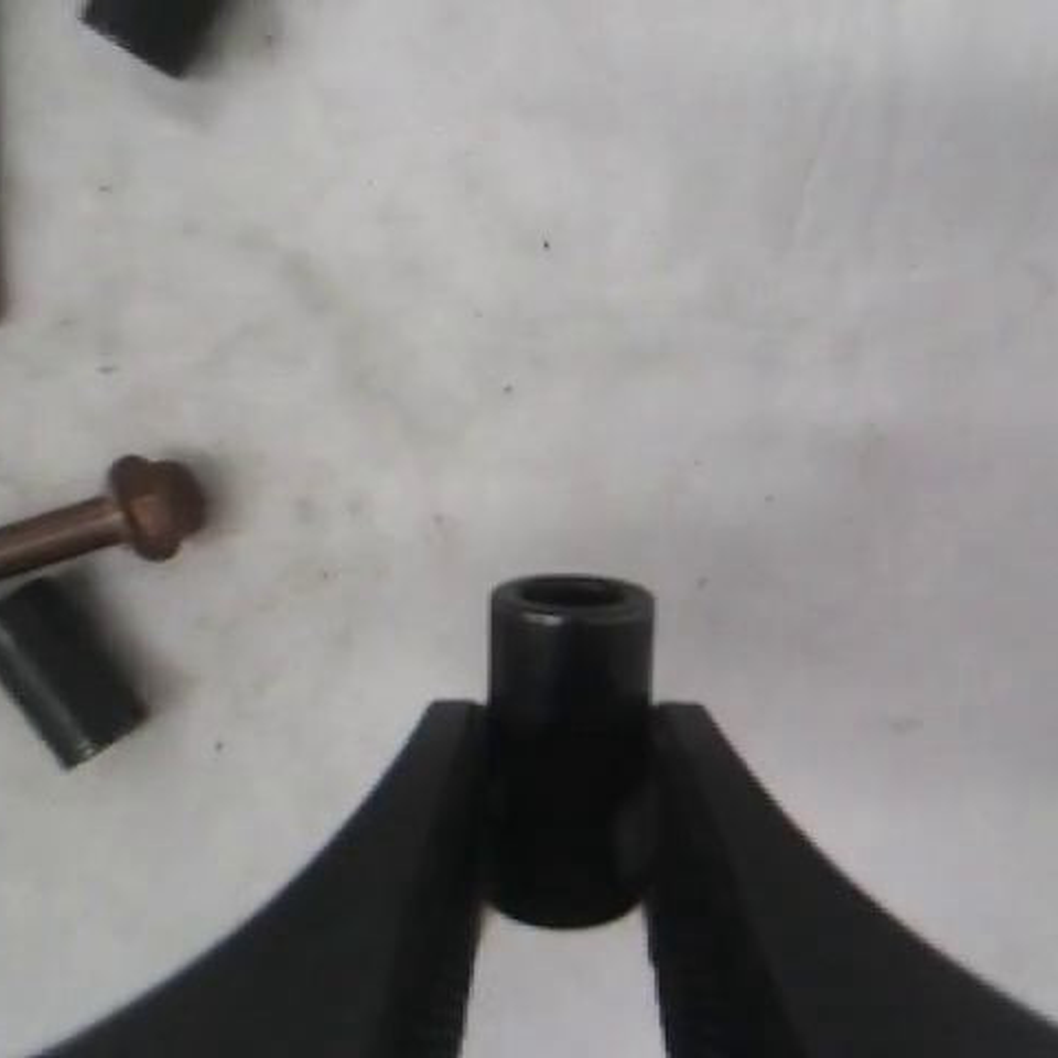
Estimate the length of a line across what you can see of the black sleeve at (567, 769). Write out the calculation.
Real size: about 3.6 cm
Endpoints: (563, 927), (572, 577)
Size in the image = sqrt((572 - 563)^2 + (927 - 577)^2) = 350 px
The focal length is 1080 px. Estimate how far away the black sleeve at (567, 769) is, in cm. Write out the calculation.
Distance = focal length * real size / size in the image = 1080 * 3.6 / 350 = 11.1 cm
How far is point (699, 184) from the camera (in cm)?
19.8
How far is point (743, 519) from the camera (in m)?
0.21
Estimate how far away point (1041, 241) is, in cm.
19.9
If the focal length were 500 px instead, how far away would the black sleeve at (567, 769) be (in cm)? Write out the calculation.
Distance = focal length * real size / size in the image = 500 * 3.6 / 350 = 5.1 cm
